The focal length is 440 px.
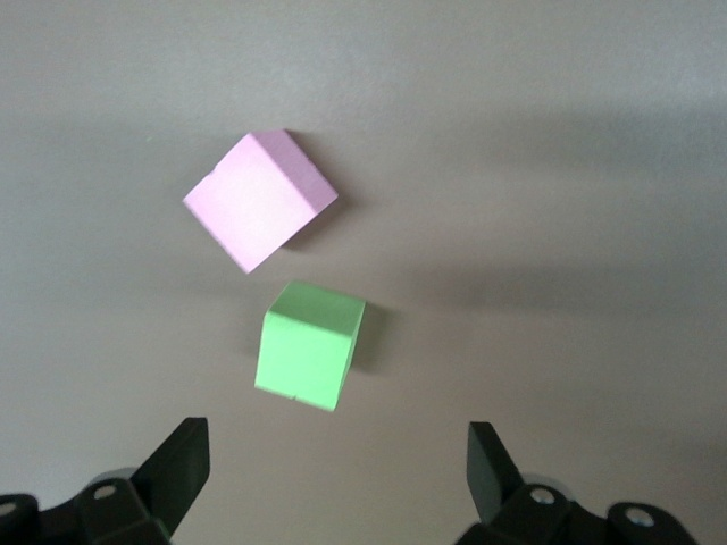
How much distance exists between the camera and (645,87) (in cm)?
25.9

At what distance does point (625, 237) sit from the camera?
0.290 m

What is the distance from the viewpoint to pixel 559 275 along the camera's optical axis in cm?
30.6

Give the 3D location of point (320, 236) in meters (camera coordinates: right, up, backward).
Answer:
(-0.034, 0.030, -0.324)

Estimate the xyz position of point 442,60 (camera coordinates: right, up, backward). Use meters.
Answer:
(0.047, 0.134, -0.271)

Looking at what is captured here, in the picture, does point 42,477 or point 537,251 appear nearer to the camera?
point 537,251

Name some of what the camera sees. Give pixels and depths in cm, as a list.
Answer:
- green cube (307, 343): 28.9 cm

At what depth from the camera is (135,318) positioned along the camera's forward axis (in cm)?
37.6

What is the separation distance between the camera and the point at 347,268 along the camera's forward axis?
329 mm

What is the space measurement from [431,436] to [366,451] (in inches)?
2.37

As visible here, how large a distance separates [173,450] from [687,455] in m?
0.384

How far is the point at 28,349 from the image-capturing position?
407 millimetres

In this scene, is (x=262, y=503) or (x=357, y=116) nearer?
(x=357, y=116)

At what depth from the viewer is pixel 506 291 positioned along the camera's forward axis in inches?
12.45

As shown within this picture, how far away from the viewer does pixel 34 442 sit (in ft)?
1.478

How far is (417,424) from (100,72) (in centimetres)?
35.7

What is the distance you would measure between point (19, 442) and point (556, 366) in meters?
0.528

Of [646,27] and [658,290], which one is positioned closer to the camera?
[646,27]
